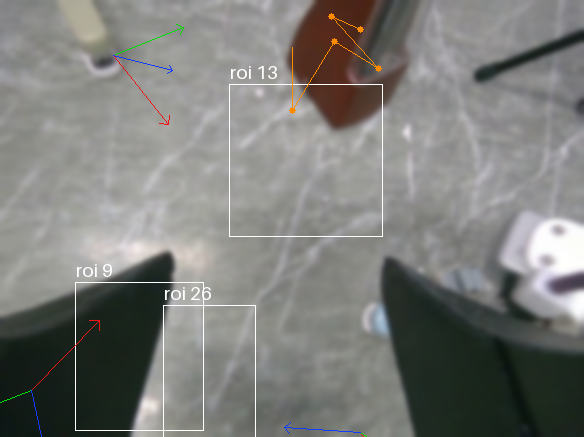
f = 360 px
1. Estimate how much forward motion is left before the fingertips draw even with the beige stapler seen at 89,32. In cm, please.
roughly 24 cm
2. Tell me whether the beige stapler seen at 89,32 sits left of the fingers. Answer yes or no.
yes
